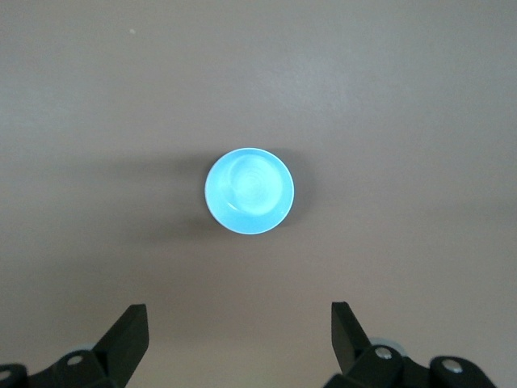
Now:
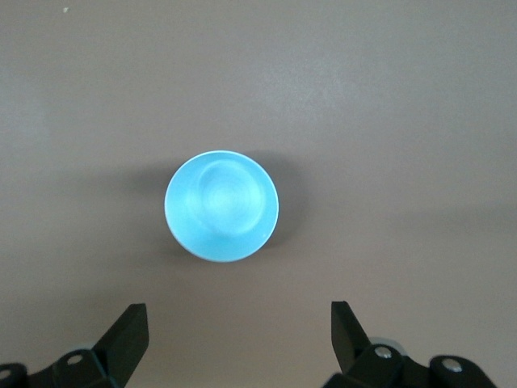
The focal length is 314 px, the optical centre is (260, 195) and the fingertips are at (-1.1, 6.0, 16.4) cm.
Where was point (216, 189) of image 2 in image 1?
[243, 178]
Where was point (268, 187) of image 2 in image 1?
[286, 178]
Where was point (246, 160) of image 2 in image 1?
[270, 156]
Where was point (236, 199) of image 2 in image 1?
[258, 186]
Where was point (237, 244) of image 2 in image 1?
[257, 221]
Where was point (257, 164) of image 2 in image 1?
[278, 159]
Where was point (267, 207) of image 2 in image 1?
[284, 194]
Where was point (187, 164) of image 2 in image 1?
[223, 158]
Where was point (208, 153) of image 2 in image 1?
[239, 149]
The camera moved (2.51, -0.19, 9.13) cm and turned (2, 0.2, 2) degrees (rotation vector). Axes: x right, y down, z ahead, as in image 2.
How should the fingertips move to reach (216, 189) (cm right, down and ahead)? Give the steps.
In image 1: (243, 178)
Lens distortion: small
Without the rotation = (243, 178) rotated by (-2, -0.2, -2) degrees = (242, 190)
Shift in x = 242 - 216 = 26 px
Pixels from centre = 242 - 260 = -18 px
Depth = (focal length * move right - pixels from centre * move ahead) / shift = (314 * 2.51 - (-18) * 9.13) / 26 = (788.14 - (-164.34)) / 26 = 952.48 / 26 = 36.6 cm
Right of the camera = (x - centre x) * depth / focal length = (216 - 260) * 36.6 / 314 = -5.1 cm
Down from the camera = (y - centre y) * depth / focal length = (189 - 195) * 36.6 / 314 = -0.7 cm
From the fingertips = (right, down, depth) - fingertips = (-5.1, -0.7, 36.6) - (-1.1, 6.0, 16.4) = (-4.0, -6.7, 20.2) cm
Between the fingers? no
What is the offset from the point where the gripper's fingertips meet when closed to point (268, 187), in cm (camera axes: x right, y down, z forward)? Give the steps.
In image 1: (286, 178)
Lens distortion: small
Without the rotation = (286, 178) rotated by (-2, -0.2, -2) degrees = (284, 188)
Shift in x = 284 - 268 = 16 px
Pixels from centre = 284 - 260 = 24 px
Depth = (focal length * move right - pixels from centre * move ahead) / shift = (314 * 2.51 - 24 * 9.13) / 16 = (788.14 - 219.12) / 16 = 569.02 / 16 = 35.6 cm
Right of the camera = (x - centre x) * depth / focal length = (268 - 260) * 35.6 / 314 = 0.9 cm
Down from the camera = (y - centre y) * depth / focal length = (187 - 195) * 35.6 / 314 = -0.9 cm
From the fingertips = (right, down, depth) - fingertips = (0.9, -0.9, 35.6) - (-1.1, 6.0, 16.4) = (2.0, -6.9, 19.2) cm
Between the fingers? no
